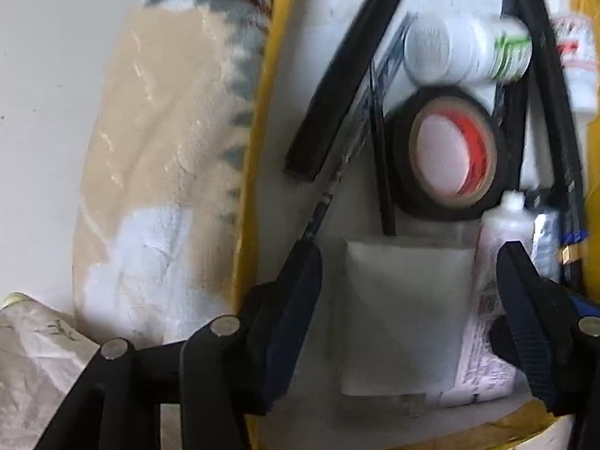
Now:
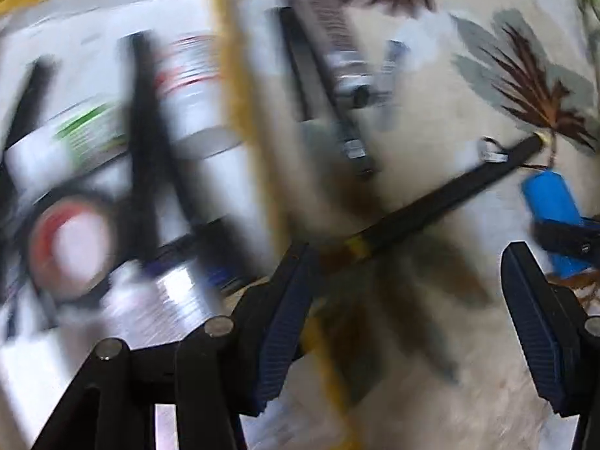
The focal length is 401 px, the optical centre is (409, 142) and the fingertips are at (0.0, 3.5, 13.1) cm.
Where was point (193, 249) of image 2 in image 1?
[558, 204]
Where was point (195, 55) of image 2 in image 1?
[589, 41]
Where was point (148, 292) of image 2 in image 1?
[528, 229]
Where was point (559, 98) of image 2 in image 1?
out of view
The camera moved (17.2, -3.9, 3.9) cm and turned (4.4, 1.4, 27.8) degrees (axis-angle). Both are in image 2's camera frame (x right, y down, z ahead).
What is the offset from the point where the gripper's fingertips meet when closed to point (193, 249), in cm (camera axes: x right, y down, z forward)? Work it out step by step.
In image 1: (558, 204)
Lens distortion: too large to triangulate
Depth ≈ 15.0 cm
Right of the camera ≈ -9.3 cm
Down from the camera ≈ 4.6 cm
From the fingertips = (right, down, depth) - fingertips = (-9.3, 4.6, 15.0) - (0.0, 3.5, 13.1) = (-9.3, 1.1, 1.9) cm
Would the fingertips close on that exact spot? no
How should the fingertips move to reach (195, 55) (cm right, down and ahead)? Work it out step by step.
In image 1: (589, 41)
Lens distortion: too large to triangulate
Depth ≈ 17.9 cm
Right of the camera ≈ -10.8 cm
Down from the camera ≈ -4.4 cm
From the fingertips = (right, down, depth) - fingertips = (-10.8, -4.4, 17.9) - (0.0, 3.5, 13.1) = (-10.8, -7.9, 4.8) cm
Would the fingertips close on that exact spot? no
